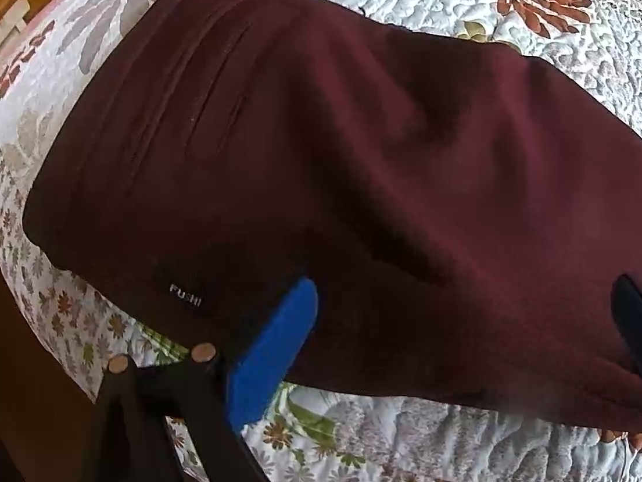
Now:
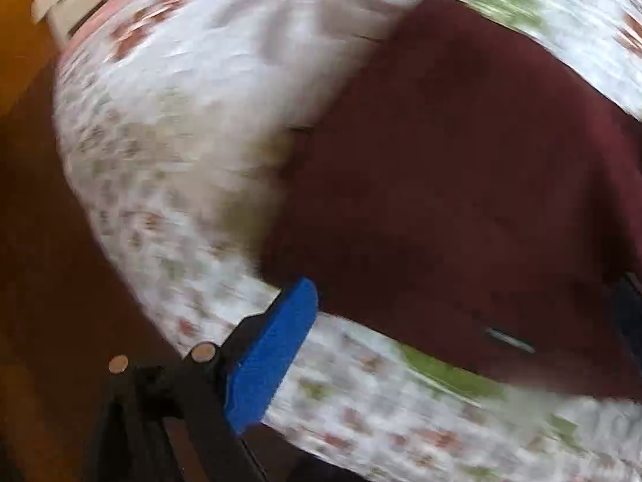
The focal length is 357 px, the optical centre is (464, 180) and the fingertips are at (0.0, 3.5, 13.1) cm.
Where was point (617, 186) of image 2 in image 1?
[333, 100]
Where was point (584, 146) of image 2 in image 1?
[283, 62]
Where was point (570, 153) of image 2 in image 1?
[262, 73]
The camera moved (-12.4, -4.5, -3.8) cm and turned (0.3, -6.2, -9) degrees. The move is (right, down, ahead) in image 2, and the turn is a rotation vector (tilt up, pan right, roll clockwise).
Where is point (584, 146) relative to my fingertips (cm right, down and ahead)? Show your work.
Match in image 1: (283, 62)
Lens distortion: too large to triangulate
Estimated depth: about 19.3 cm
Right of the camera: about 6.8 cm
Down from the camera: about -1.9 cm
Offset = (right, down, depth) - fingertips = (6.8, -1.9, 19.3) - (0.0, 3.5, 13.1) = (6.8, -5.4, 6.2) cm
Between the fingers? no
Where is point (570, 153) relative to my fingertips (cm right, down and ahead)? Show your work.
Match in image 1: (262, 73)
Lens distortion: too large to triangulate
Estimated depth: about 18.9 cm
Right of the camera: about 5.8 cm
Down from the camera: about -1.5 cm
Offset = (right, down, depth) - fingertips = (5.8, -1.5, 18.9) - (0.0, 3.5, 13.1) = (5.8, -5.0, 5.8) cm
Between the fingers? no
